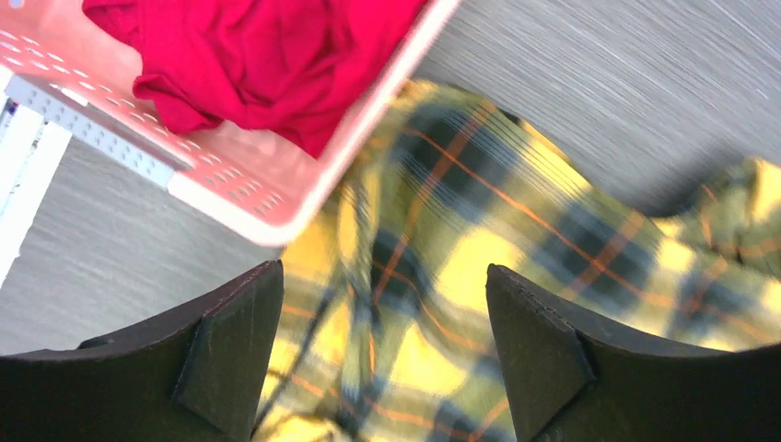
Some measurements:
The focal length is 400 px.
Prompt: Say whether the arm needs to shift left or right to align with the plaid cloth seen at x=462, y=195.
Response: Right, no doubt.

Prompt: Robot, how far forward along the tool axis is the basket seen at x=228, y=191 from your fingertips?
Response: Around 0.07m forward.

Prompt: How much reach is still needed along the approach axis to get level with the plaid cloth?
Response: It's 0.09m.

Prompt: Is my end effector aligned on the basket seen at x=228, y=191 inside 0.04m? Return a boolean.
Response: False

